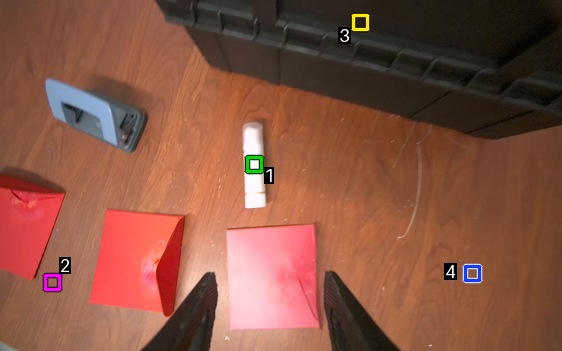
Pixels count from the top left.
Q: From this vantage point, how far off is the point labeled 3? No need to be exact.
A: 141 millimetres
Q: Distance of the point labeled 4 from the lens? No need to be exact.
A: 227 millimetres
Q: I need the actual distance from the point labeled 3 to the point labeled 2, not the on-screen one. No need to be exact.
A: 434 millimetres
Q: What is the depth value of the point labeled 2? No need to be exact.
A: 255 millimetres
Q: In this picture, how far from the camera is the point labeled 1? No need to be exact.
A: 244 millimetres
